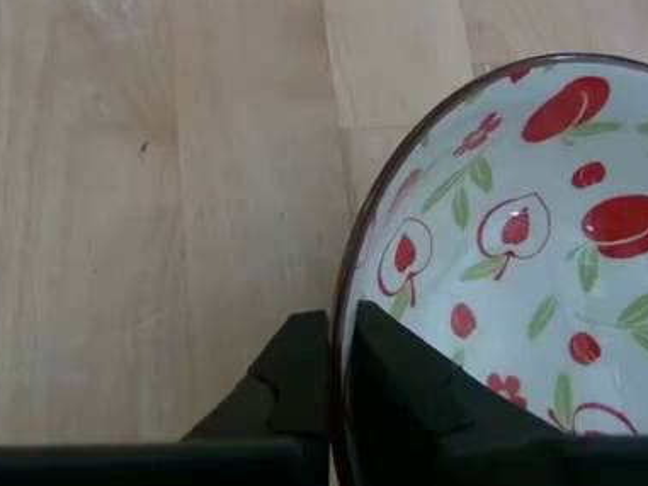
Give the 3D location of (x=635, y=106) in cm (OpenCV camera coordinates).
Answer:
(6.8, -3.0, 12.5)

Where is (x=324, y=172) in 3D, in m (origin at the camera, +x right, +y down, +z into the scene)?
(0.000, -0.019, 0.146)

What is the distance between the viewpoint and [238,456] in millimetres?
35

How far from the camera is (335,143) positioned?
0.15 m

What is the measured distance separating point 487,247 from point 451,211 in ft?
0.05

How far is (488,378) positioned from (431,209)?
4.2 centimetres

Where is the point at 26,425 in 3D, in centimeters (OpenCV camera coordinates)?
(-6.6, 4.1, 11.8)

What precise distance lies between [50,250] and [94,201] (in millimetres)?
15

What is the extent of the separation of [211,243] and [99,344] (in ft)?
0.12

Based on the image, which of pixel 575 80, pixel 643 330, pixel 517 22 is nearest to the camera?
pixel 575 80

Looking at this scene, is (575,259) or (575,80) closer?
(575,80)

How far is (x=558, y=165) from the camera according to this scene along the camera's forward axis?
0.13 metres

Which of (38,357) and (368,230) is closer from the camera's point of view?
(368,230)

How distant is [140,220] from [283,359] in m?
0.07

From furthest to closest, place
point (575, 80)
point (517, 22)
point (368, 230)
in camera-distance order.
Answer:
1. point (517, 22)
2. point (575, 80)
3. point (368, 230)

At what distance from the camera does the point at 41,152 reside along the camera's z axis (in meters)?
0.13

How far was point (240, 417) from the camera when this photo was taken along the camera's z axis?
63 millimetres

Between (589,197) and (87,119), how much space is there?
4.87 inches

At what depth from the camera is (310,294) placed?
5.51 inches

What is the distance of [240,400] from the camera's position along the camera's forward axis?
6.7cm

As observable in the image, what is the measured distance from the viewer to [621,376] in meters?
0.14

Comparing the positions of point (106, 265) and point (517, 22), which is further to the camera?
point (517, 22)

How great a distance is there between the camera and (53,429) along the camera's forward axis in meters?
0.12
